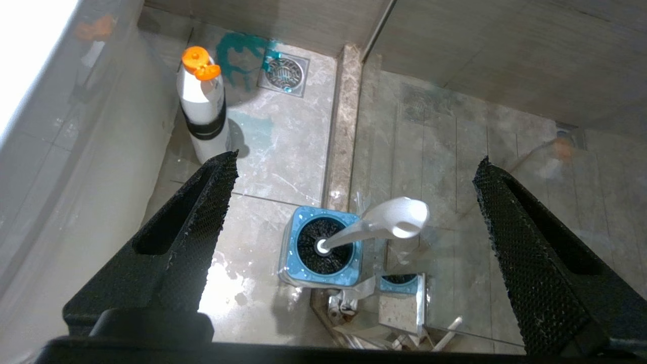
Looking at the picture, what's the actual width of the floor drain at (x=281, y=79) in cm? Answer: From the image, the width of the floor drain at (x=281, y=79) is estimated at 8.1 cm.
